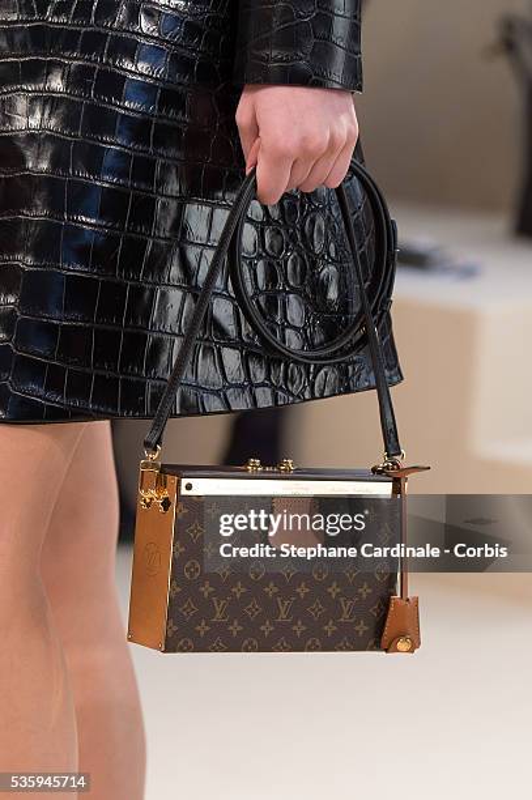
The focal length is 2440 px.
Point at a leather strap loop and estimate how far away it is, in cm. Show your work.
Location: (275, 344)
Edge pixels: (144, 441), (392, 229)
Span in pixels = √((392 - 144)² + (441 - 229)²) = 326 px
Actual span ≈ 24.2 cm
Distance = focal length · actual span / span in pixels = 2440 · 24.2 / 326 = 181.1 cm
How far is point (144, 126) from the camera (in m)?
1.800
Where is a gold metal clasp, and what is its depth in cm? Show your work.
Location: (153, 483)
Edge pixels: (147, 451), (162, 513)
Span in pixels = √((162 - 147)² + (513 - 451)²) = 64 px
Actual span ≈ 4.7 cm
Distance = focal length · actual span / span in pixels = 2440 · 4.7 / 64 = 179.2 cm
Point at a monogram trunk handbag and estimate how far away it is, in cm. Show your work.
Location: (277, 515)
Edge pixels: (254, 649), (356, 162)
Span in pixels = √((356 - 254)² + (649 - 162)²) = 498 px
Actual span ≈ 37.6 cm
Distance = focal length · actual span / span in pixels = 2440 · 37.6 / 498 = 184.2 cm
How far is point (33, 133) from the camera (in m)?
1.784
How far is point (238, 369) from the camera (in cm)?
185.6
